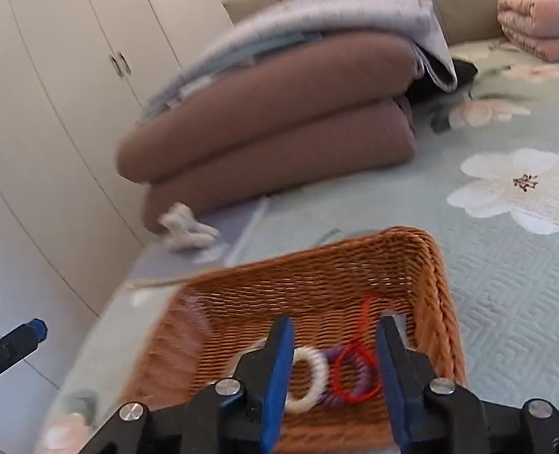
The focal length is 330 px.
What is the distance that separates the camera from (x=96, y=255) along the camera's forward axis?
1.25 meters

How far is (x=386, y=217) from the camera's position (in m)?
0.41

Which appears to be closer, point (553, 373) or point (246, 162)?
point (553, 373)

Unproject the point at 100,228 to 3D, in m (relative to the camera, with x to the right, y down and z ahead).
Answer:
(-0.790, -0.002, 1.284)

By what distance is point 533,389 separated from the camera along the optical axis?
0.16 m

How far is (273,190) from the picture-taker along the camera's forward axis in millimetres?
597

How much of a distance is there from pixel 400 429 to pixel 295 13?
0.64 meters

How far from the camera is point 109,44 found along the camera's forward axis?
4.517 feet

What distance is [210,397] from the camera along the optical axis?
75 mm

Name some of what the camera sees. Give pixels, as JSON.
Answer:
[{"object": "red cord", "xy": [355, 369]}]

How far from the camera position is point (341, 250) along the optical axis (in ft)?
0.97

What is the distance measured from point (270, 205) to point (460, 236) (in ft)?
1.14

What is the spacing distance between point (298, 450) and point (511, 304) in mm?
210

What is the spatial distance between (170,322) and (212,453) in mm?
307

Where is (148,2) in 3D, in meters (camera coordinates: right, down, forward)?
(-0.898, -1.409, 1.615)

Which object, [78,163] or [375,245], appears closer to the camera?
[375,245]

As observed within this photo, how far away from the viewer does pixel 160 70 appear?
1710 millimetres

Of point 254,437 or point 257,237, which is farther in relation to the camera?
point 257,237
